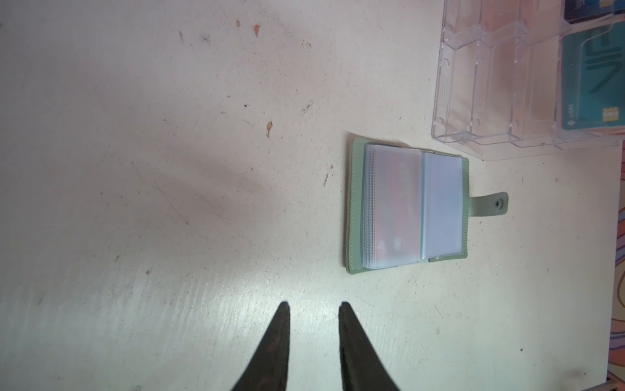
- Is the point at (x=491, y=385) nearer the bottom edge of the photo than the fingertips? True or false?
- True.
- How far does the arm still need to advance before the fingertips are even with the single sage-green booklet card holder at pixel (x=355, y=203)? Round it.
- 4 in.
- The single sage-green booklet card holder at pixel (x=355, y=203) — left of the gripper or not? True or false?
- False.
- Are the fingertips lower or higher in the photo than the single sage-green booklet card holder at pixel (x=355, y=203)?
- Lower.
